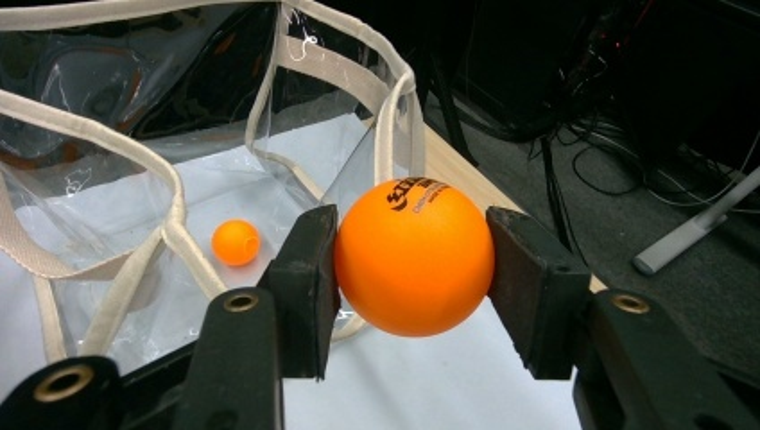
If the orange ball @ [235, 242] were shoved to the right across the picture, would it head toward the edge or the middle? The middle.
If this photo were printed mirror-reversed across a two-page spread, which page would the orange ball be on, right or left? Right.
